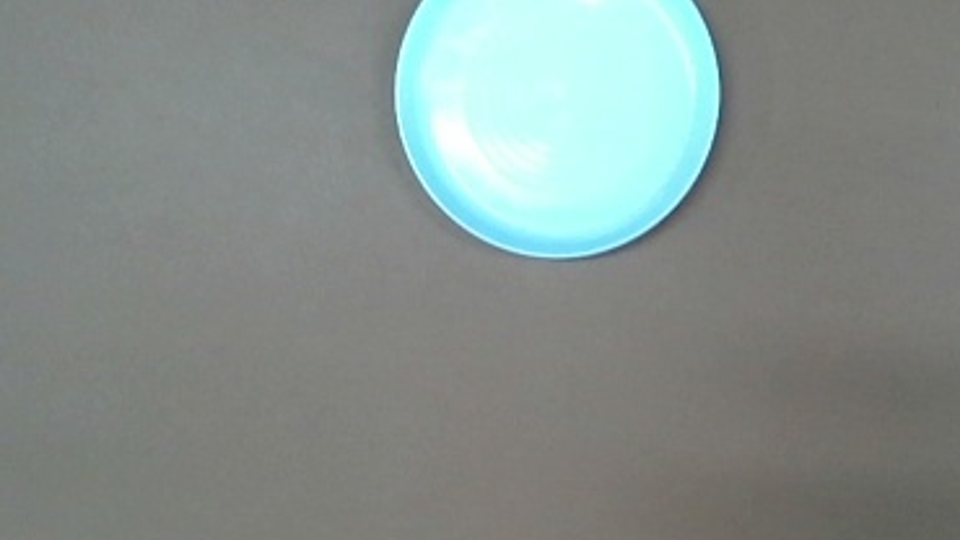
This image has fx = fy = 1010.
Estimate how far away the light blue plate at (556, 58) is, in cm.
57.6
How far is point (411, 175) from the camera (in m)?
0.595
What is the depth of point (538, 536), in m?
0.617
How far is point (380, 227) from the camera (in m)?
0.598
